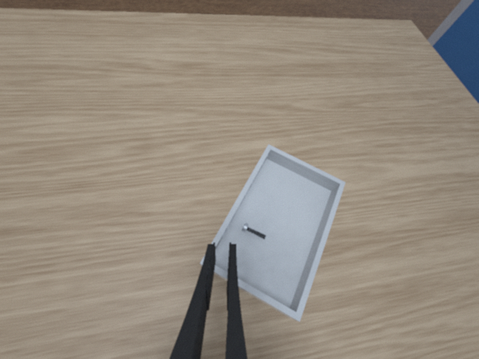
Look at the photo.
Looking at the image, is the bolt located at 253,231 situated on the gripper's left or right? Right
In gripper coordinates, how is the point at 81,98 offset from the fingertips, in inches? Left: 7.4 in, up: 3.6 in, forward: 7.2 in
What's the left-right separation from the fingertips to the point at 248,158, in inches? Right: 0.9 in
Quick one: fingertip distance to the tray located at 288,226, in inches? About 4.4 in
